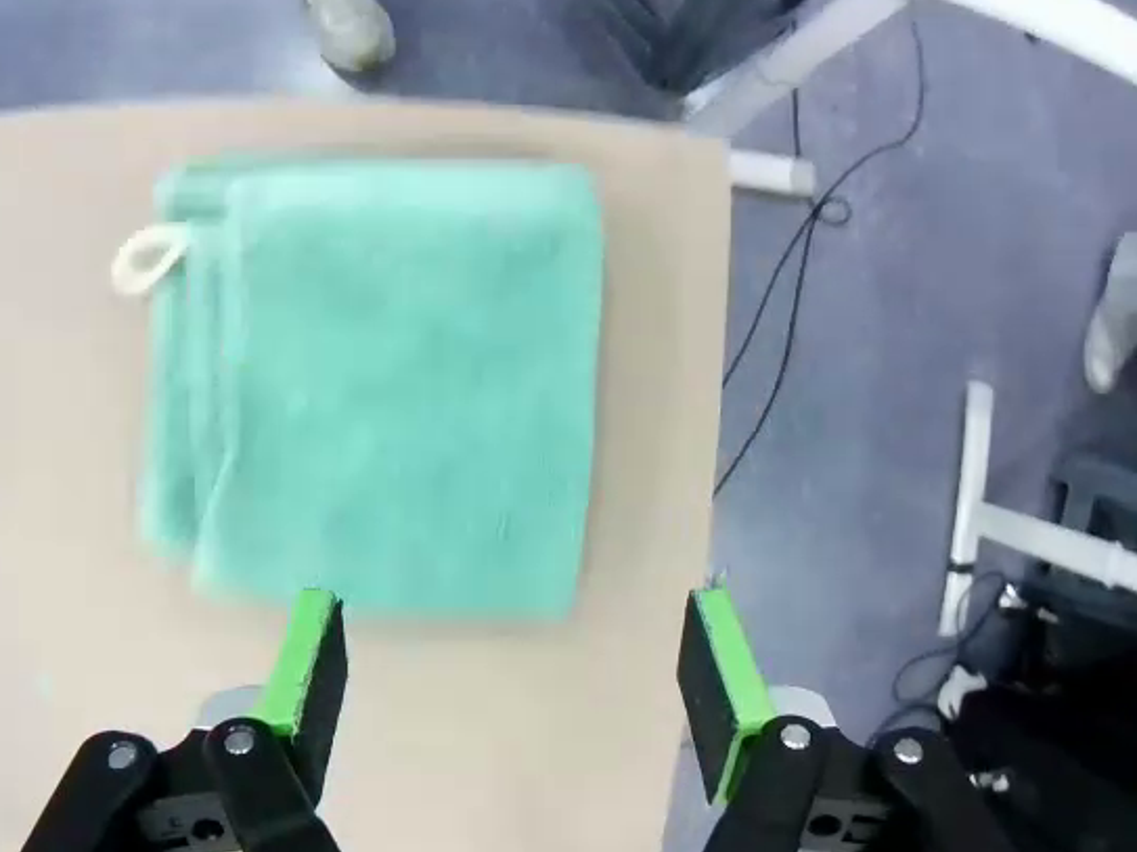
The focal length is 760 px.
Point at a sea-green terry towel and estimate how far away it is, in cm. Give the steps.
Position in the image: (377, 327)
Opposite edges: (358, 612), (384, 163)
Apparent size = √((384 − 358)² + (612 − 163)²) = 450 px
True size ≈ 17.4 cm
Distance = focal length × true size / apparent size = 760 × 17.4 / 450 = 29.4 cm
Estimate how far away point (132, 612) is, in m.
0.315
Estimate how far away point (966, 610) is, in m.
1.298
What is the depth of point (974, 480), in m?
1.243
